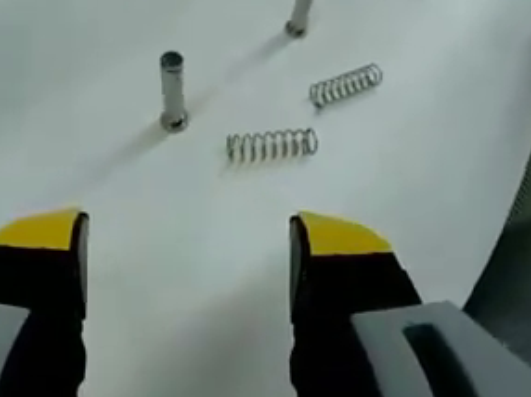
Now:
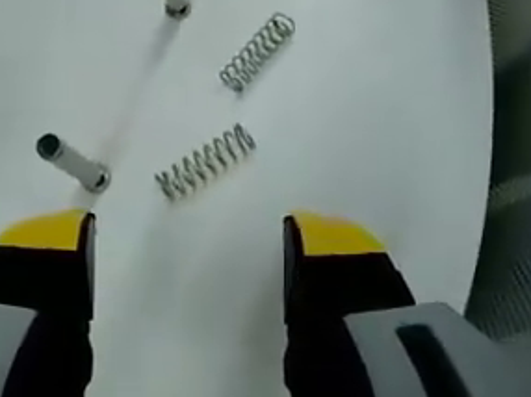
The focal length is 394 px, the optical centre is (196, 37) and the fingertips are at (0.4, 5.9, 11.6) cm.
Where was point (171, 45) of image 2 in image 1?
[279, 53]
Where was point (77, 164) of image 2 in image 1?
[179, 93]
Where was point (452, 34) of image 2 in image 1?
[496, 146]
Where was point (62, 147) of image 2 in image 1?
[181, 67]
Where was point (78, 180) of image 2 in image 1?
[161, 114]
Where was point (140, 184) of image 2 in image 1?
[210, 139]
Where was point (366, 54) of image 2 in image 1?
[426, 127]
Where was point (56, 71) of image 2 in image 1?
[178, 30]
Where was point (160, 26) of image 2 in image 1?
[276, 36]
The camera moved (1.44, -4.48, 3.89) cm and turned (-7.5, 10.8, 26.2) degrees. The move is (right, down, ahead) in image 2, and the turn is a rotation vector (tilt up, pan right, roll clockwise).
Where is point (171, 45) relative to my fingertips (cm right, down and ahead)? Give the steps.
In image 1: (279, 53)
Lens distortion: small
Corrected for the turn = (279, 53) rotated by (7.5, -10.8, -26.2) degrees = (193, -18)
Disparity in y = -18 - 45 = -63 px
Pixels from centre = -18 - 37 = -55 px
Depth = (focal length * move down - pixels from centre * move ahead) / disparity = (394 * (-4.48) - (-55) * 3.89) / (-63) = (-1765.12 - (-213.95)) / (-63) = -1551.17 / (-63) = 24.6 cm
Right of the camera = (x - centre x) * depth / focal length = (171 - 196) * 24.6 / 394 = -1.6 cm
Down from the camera = (y - centre y) * depth / focal length = (45 - 37) * 24.6 / 394 = 0.5 cm
From the fingertips = (right, down, depth) - fingertips = (-1.6, 0.5, 24.6) - (0.4, 5.9, 11.6) = (-2.0, -5.4, 13.0) cm
Between the fingers? no
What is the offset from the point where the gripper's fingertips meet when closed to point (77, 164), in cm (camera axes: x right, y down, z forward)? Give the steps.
In image 1: (179, 93)
Lens distortion: too large to triangulate
Depth by eye ~ 16.5 cm
Right of the camera ~ -5.3 cm
Down from the camera ~ 5.7 cm
From the fingertips = (right, down, depth) - fingertips = (-5.3, 5.7, 16.5) - (0.4, 5.9, 11.6) = (-5.7, -0.2, 4.9) cm
Between the fingers? no
